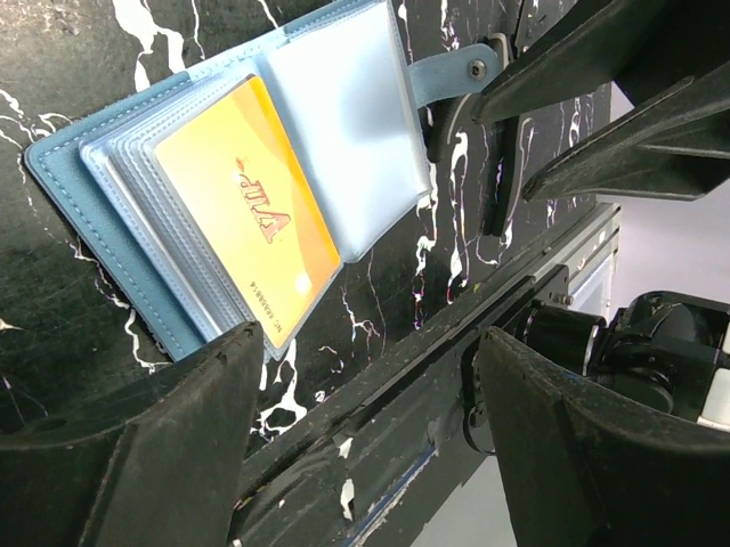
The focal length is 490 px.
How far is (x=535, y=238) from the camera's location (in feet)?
1.42

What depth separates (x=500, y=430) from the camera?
12.4 cm

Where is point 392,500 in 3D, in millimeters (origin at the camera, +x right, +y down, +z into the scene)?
(18, 145, 311)

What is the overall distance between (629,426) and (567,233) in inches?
18.36

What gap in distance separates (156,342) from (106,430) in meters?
0.11

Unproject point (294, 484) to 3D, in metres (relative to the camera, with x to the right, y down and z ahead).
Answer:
(-0.035, 0.106, 0.245)

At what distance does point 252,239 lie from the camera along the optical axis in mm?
174

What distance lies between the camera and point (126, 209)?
0.15 metres

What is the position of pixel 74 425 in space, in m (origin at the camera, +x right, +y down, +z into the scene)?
(-0.044, 0.023, 0.075)

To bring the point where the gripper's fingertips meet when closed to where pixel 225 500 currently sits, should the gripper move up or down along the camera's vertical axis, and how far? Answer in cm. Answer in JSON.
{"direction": "down", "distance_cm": 3.4}

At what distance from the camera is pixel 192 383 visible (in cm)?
9.7

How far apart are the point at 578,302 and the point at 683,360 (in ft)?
0.79

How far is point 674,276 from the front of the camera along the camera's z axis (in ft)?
2.00

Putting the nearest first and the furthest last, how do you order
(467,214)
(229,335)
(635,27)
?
(229,335) < (635,27) < (467,214)

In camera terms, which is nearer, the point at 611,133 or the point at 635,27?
the point at 611,133

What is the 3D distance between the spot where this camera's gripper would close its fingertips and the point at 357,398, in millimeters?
133

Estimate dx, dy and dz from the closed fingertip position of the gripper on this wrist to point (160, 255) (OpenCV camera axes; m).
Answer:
(-0.065, -0.025, 0.005)

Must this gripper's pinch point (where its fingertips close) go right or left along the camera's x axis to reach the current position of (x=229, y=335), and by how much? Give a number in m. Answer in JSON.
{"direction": "left", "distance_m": 0.037}

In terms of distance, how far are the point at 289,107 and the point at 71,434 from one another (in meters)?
0.14

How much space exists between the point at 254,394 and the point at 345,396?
123 millimetres

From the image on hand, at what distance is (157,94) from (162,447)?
11.9 centimetres

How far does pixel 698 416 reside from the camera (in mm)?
322

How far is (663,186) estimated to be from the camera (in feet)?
0.59

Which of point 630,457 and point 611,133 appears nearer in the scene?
point 630,457

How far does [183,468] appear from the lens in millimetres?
91

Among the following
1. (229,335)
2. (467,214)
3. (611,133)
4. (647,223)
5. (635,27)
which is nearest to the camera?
(229,335)

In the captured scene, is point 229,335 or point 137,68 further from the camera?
point 137,68
